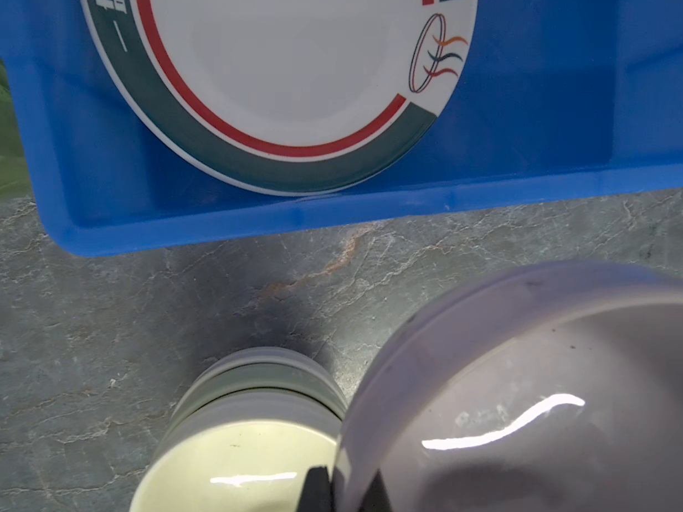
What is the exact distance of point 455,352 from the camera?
7.1 centimetres

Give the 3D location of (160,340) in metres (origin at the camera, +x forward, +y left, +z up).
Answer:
(0.265, 0.131, -0.058)

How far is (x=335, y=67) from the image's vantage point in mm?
220

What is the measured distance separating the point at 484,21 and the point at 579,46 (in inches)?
2.84

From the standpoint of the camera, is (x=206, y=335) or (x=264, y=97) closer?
(x=264, y=97)

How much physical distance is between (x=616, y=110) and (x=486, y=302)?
28.5cm

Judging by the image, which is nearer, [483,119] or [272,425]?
[272,425]

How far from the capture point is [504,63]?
269 mm

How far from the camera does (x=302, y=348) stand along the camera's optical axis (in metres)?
0.280

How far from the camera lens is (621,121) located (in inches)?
11.02

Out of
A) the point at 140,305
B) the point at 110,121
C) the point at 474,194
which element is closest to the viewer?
the point at 474,194

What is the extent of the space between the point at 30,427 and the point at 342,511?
0.989 feet

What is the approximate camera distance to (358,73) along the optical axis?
0.729 ft

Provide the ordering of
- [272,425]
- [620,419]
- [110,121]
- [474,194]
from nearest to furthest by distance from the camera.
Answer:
[620,419]
[272,425]
[474,194]
[110,121]

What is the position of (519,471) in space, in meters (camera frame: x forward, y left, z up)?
(0.124, -0.060, -0.069)

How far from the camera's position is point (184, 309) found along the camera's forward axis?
0.265 meters

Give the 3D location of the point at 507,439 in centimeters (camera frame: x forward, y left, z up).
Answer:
(12.3, -5.5, -5.8)

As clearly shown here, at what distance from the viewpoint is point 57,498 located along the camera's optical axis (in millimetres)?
269

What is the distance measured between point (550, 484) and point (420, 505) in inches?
1.81

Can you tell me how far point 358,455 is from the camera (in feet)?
0.242

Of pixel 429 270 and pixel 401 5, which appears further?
pixel 429 270

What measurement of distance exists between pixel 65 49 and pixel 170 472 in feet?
0.602

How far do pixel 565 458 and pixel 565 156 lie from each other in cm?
22.4
